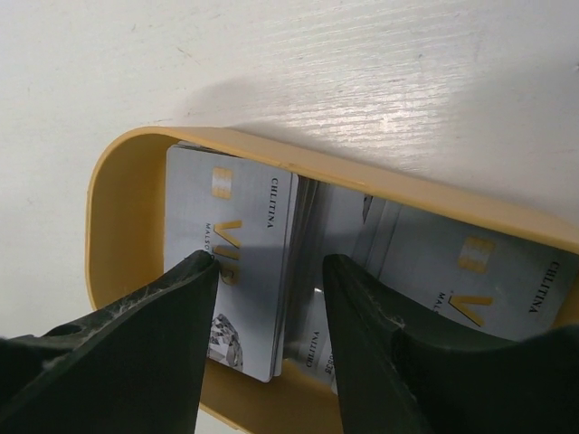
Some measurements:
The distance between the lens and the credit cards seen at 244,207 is 5.4 inches.
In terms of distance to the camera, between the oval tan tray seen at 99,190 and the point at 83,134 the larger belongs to the point at 83,134.
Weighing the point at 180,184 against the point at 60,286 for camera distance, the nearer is the point at 180,184.
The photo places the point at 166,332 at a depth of 3.4 inches.
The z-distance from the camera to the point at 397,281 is 5.5 inches.
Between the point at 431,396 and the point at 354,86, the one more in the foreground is the point at 431,396.
